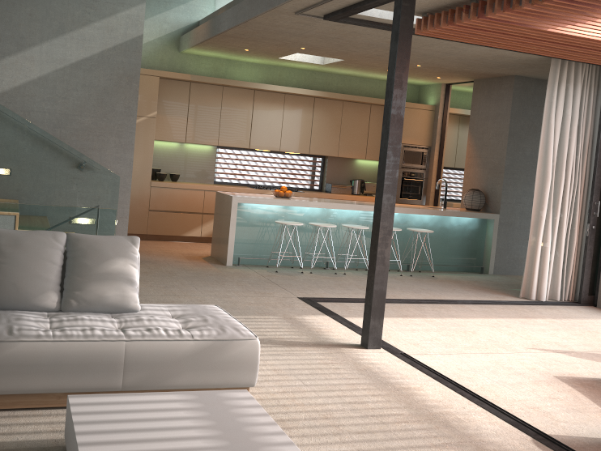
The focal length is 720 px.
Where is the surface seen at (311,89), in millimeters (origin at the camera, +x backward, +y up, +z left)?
(-12145, 2325, -186)

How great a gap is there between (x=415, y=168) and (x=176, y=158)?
409 cm

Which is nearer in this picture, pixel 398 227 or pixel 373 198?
pixel 398 227

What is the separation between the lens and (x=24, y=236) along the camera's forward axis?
14.3 feet

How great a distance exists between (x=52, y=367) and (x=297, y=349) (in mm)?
2199

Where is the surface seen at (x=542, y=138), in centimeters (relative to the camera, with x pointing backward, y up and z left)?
(-871, 105, -293)

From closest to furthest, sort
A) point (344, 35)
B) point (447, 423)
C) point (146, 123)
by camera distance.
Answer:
point (447, 423), point (344, 35), point (146, 123)

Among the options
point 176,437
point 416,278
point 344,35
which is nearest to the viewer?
point 176,437

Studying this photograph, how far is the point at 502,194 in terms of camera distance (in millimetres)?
10636

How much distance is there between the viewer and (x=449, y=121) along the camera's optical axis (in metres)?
12.8

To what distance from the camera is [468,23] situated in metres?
6.26

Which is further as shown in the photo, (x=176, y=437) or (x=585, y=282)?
(x=585, y=282)

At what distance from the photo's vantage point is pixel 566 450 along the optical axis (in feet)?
13.4

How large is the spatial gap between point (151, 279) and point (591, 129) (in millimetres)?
5600

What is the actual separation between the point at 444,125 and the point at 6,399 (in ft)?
32.2

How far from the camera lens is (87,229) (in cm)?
513

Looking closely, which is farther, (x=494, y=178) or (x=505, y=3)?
(x=494, y=178)

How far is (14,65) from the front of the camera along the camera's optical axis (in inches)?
313

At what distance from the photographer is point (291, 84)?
12.0m

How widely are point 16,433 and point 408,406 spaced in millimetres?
2288

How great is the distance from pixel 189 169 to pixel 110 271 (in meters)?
7.17

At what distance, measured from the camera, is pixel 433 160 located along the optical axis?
1236cm

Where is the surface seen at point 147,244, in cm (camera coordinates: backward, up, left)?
(-1038, -28, 222)
